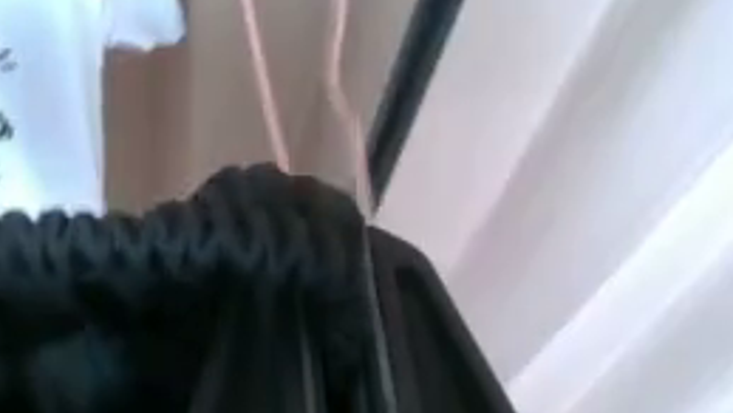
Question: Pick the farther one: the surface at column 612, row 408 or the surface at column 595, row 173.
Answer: surface at column 612, row 408

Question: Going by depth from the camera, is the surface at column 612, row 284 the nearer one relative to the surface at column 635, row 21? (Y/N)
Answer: N

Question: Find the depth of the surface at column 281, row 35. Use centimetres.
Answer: 83.4

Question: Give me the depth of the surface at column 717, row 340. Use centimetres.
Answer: 93.5

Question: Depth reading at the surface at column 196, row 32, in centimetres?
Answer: 81.9

